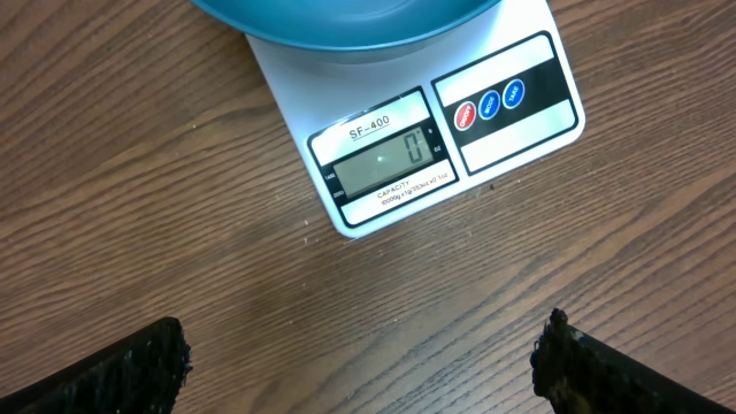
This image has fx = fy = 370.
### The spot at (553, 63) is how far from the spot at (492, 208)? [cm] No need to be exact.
Taking depth into account, the spot at (492, 208) and the spot at (553, 63) are 9 cm apart.

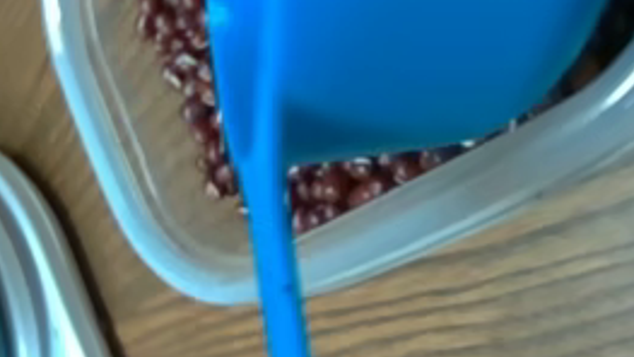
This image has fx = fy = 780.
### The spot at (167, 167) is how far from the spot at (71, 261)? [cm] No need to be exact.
Taking depth into account, the spot at (71, 261) and the spot at (167, 167) are 17 cm apart.

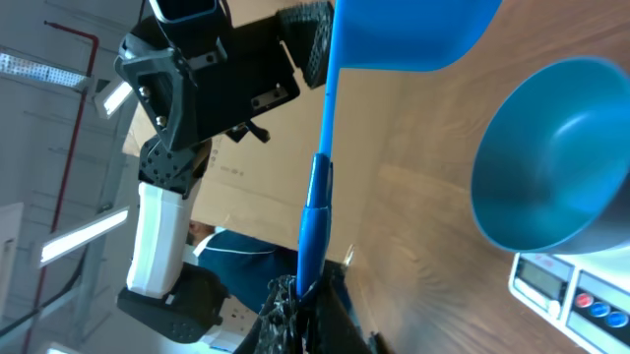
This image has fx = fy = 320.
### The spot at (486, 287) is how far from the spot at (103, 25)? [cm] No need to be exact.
Taking depth into account, the spot at (103, 25) and the spot at (486, 287) are 399 cm apart.

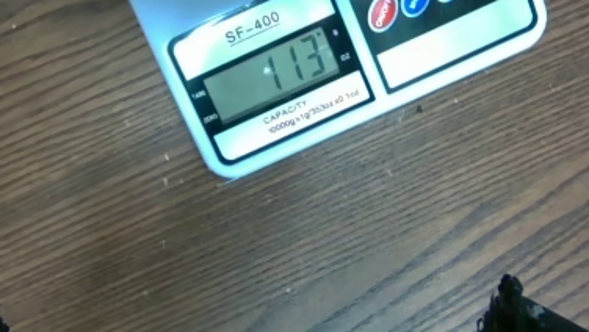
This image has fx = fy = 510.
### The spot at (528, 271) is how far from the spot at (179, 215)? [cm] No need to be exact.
Taking depth into account, the spot at (179, 215) and the spot at (528, 271) are 16 cm apart.

